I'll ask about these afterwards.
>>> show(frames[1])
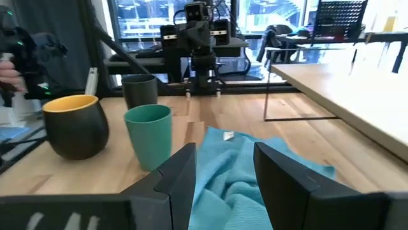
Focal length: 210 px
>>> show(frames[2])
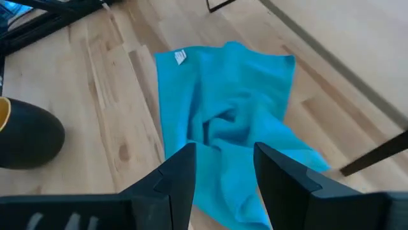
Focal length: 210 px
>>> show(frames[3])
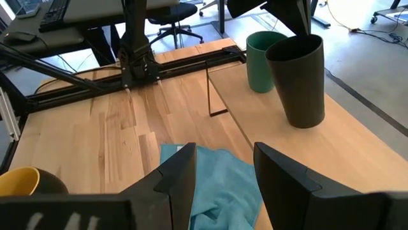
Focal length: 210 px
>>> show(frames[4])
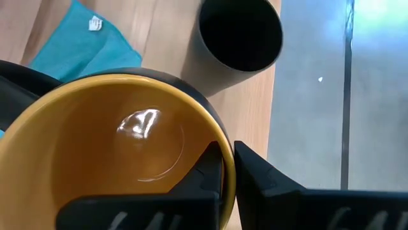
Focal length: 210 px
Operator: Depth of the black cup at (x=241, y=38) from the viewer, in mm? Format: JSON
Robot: {"answer_mm": 235}
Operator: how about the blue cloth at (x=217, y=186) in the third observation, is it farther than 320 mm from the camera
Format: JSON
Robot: {"answer": true}
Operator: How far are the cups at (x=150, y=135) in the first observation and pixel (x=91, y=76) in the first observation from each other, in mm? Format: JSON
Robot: {"answer_mm": 509}
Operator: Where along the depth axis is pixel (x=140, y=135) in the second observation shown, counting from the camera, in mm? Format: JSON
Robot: {"answer_mm": 358}
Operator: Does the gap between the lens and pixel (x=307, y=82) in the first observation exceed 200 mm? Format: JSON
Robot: {"answer": true}
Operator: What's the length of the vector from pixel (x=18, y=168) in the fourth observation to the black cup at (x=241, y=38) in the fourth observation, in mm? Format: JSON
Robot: {"answer_mm": 219}
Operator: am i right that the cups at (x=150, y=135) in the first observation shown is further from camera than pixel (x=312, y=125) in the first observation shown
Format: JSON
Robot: {"answer": false}
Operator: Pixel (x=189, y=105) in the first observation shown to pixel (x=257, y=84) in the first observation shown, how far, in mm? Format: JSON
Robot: {"answer_mm": 314}
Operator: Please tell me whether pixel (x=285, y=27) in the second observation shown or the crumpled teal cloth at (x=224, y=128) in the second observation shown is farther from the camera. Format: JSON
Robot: {"answer": "pixel (x=285, y=27) in the second observation shown"}
